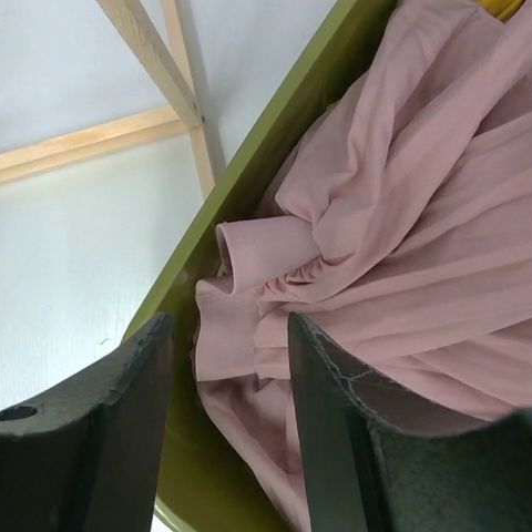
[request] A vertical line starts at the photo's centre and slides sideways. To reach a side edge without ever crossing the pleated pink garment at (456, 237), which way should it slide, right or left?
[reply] left
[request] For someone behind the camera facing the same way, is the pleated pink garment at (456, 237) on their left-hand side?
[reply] no
